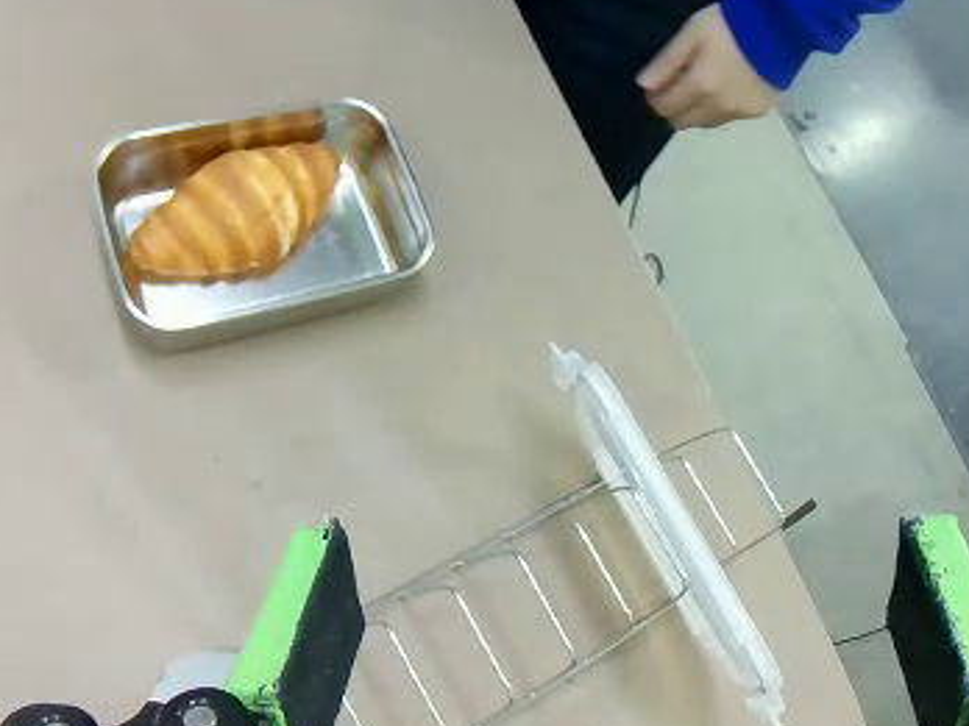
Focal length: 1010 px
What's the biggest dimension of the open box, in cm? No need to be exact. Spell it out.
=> nineteen centimetres
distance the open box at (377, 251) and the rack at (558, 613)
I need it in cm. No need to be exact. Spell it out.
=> twenty-five centimetres
